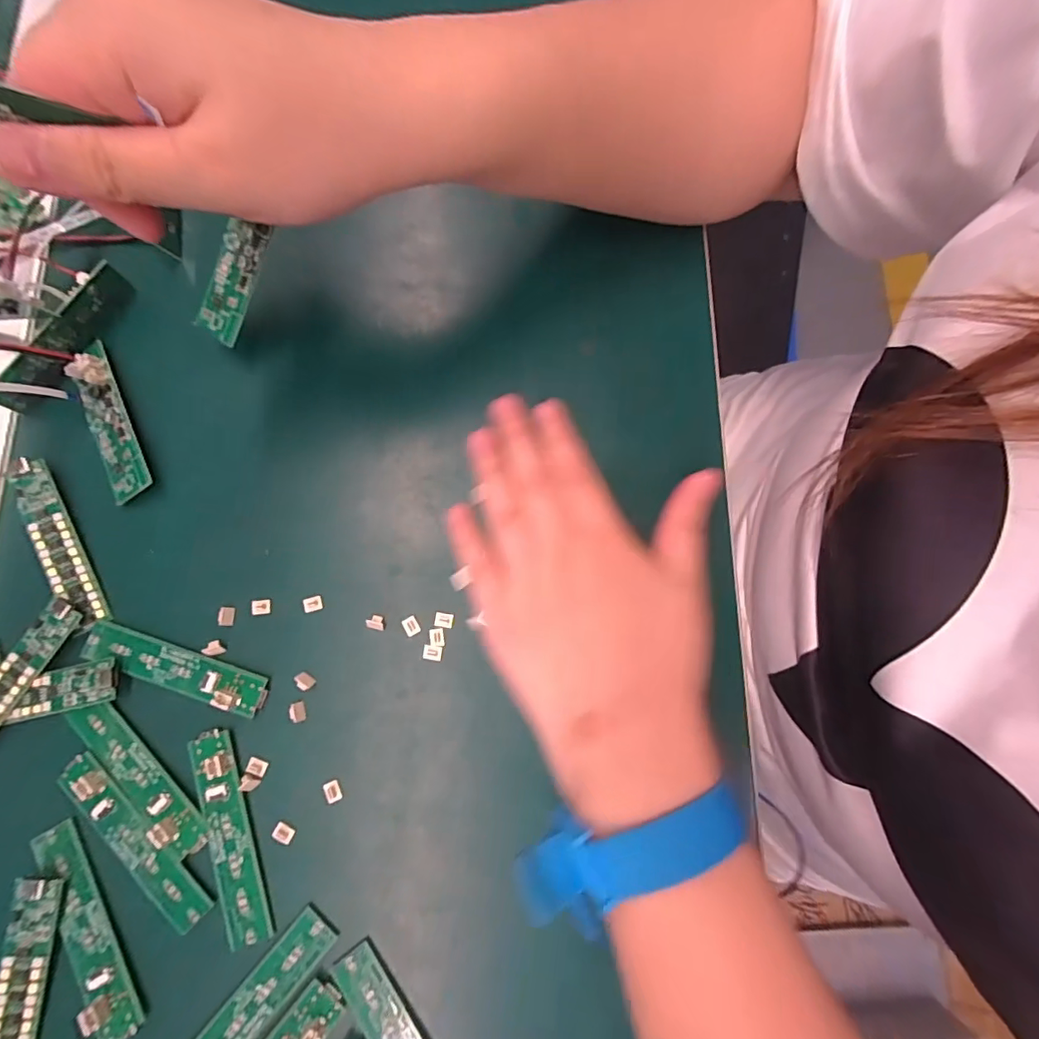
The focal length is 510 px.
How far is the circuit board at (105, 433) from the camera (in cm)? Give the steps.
Endpoints: (81, 353), (136, 497)
Physical size ≈ 7.3 cm
Size in pixels = √((136 - 81)² + (497 - 353)²) = 154 px
Depth = focal length · physical size / size in pixels = 510 · 7.3 / 154 = 24.2 cm
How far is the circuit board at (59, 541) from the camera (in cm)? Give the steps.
Endpoints: (19, 458), (91, 624)
Physical size ≈ 8.2 cm
Size in pixels = √((91 - 19)² + (624 - 458)²) = 181 px
Depth = focal length · physical size / size in pixels = 510 · 8.2 / 181 = 23.1 cm
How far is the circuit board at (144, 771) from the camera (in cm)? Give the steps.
Endpoints: (89, 706), (195, 853)
Physical size ≈ 7.5 cm
Size in pixels = √((195 - 89)² + (853 - 706)²) = 181 px
Depth = focal length · physical size / size in pixels = 510 · 7.5 / 181 = 21.1 cm
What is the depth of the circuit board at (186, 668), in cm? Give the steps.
Endpoints: (87, 638), (264, 701)
Physical size ≈ 8.2 cm
Size in pixels = √((264 - 87)² + (701 - 638)²) = 188 px
Depth = focal length · physical size / size in pixels = 510 · 8.2 / 188 = 22.2 cm
